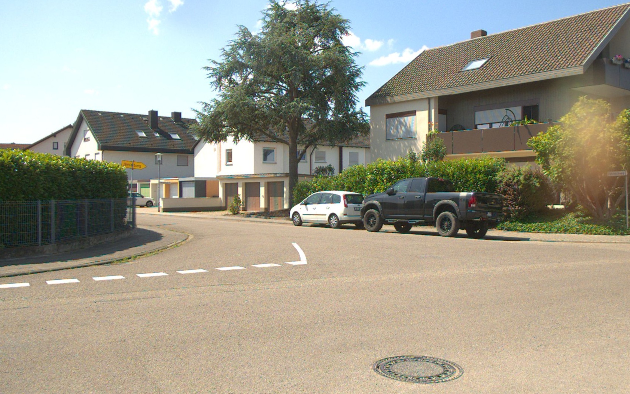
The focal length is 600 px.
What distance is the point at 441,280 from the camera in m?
9.55

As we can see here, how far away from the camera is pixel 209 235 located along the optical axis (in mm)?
22063

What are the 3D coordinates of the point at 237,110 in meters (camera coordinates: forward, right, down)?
(33.98, -4.30, -4.60)

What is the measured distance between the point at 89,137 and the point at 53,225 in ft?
199

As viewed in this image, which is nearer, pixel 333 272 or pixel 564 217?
pixel 333 272

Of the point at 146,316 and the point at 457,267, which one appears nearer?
the point at 146,316

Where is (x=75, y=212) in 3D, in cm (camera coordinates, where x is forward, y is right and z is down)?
(1721, -670, 42)

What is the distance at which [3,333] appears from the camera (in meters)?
6.33

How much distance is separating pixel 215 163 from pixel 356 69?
25.8 m

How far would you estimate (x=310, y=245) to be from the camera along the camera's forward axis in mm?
16582

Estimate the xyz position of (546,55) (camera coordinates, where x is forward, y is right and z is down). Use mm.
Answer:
(29817, 11598, -6736)

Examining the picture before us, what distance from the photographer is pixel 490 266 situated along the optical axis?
11568mm

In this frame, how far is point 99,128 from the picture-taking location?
2781 inches

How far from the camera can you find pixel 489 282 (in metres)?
9.25

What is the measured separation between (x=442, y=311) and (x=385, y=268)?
409cm

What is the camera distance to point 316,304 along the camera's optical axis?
24.9 ft

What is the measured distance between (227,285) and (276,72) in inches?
1183

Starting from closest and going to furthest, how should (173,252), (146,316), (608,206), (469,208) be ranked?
(146,316)
(173,252)
(469,208)
(608,206)

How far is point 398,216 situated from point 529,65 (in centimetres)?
1251

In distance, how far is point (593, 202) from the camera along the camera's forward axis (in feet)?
83.3

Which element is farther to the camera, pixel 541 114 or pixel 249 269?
pixel 541 114

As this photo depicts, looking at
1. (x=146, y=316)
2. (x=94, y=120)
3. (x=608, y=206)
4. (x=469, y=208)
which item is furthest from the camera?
(x=94, y=120)

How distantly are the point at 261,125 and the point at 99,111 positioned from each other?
38.0 m
